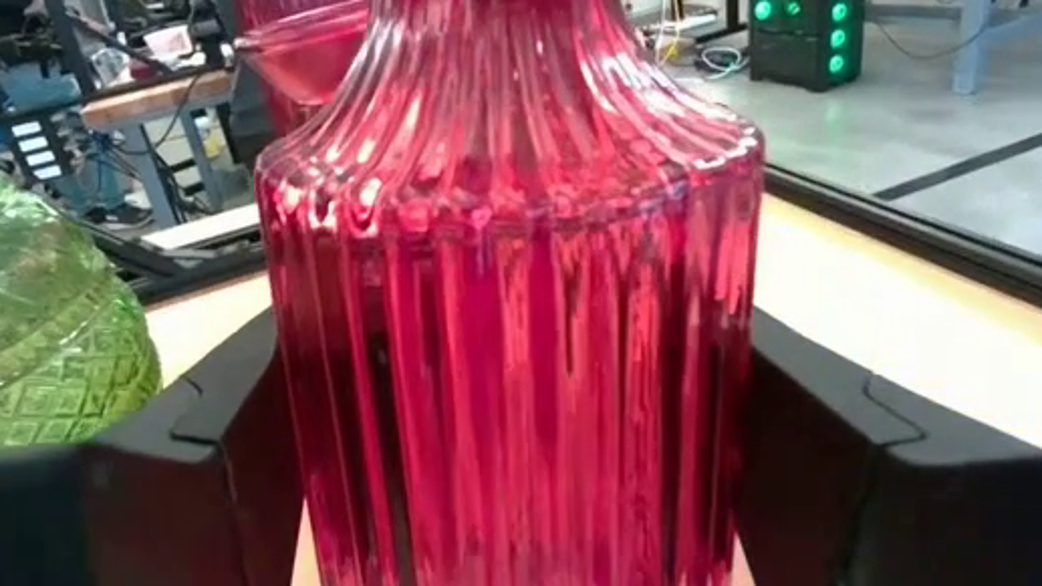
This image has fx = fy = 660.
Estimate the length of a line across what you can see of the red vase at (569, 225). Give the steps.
True span ≈ 5.6 cm
Edges: (265, 225), (754, 225)
Span in the image = 754 - 265 = 489 px
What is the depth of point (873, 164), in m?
2.308
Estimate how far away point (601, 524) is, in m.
0.075
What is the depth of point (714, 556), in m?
0.081
